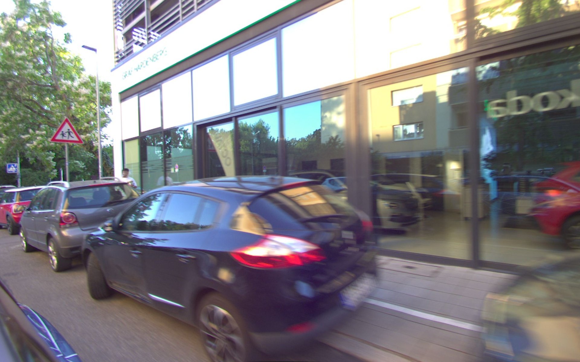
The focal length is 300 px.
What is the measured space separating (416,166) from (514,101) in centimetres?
1414

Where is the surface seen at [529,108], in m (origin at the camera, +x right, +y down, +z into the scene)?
(11.73, -3.34, 14.47)

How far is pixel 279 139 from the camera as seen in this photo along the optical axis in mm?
6406

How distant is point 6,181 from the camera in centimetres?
3578

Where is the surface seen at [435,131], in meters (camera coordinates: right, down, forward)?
(2.26, -0.71, 4.54)

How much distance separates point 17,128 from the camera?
61.6 feet

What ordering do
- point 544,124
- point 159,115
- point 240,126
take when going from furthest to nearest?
point 544,124
point 159,115
point 240,126

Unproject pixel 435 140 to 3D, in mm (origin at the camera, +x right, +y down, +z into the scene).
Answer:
(2256, -585, 4542)

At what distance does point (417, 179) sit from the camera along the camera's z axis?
4.74 meters

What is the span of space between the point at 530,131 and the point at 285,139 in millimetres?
13079

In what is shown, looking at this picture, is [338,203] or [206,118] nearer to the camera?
[338,203]

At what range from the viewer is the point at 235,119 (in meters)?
7.82

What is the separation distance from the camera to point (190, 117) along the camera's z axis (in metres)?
8.80

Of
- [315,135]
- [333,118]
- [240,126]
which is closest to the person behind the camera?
[240,126]

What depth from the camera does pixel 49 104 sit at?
20031 millimetres

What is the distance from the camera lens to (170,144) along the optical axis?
167ft

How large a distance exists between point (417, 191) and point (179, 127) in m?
7.15

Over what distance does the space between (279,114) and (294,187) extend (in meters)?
4.10

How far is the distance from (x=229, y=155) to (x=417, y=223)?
523cm

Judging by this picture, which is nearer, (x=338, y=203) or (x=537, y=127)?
(x=338, y=203)

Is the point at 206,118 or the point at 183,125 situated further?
the point at 183,125

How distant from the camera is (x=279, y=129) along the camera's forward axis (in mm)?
6414

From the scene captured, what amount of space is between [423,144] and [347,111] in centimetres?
142
